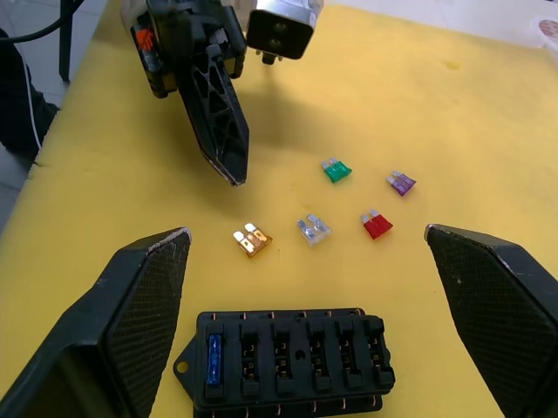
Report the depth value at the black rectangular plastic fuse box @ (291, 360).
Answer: 155 mm.
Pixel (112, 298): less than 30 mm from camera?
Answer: No.
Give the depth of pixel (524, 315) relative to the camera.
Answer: 64 mm.
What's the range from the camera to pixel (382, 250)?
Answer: 236 mm.
